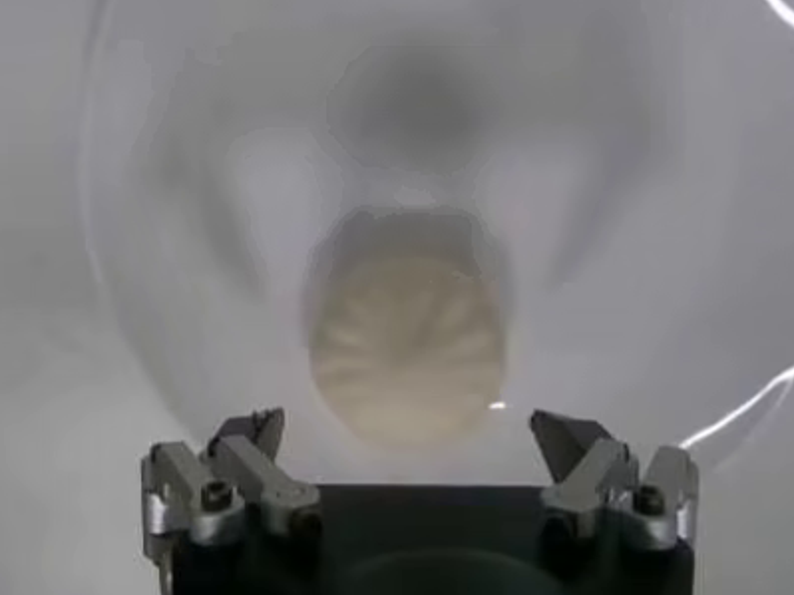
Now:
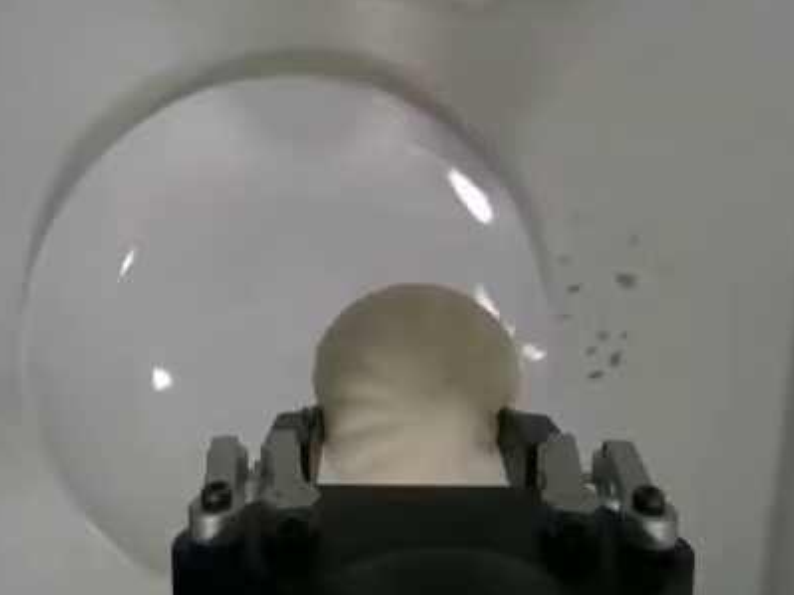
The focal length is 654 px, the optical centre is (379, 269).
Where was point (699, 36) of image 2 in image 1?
out of view
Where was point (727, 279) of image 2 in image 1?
out of view
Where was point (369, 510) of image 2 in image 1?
on the gripper
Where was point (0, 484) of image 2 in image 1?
[78, 395]
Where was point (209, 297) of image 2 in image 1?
[345, 115]
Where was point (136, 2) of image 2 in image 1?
out of view
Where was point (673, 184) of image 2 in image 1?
out of view
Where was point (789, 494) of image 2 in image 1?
out of view
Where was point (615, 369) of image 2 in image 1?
out of view
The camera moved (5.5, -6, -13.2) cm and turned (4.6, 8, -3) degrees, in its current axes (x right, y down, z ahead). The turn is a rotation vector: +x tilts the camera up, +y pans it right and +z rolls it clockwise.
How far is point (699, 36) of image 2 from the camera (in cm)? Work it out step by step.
In image 1: out of view, so can't triangulate
Estimated depth ≈ 46.4 cm
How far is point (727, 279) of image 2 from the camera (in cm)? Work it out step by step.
In image 1: out of view, so can't triangulate
Estimated depth ≈ 48.3 cm
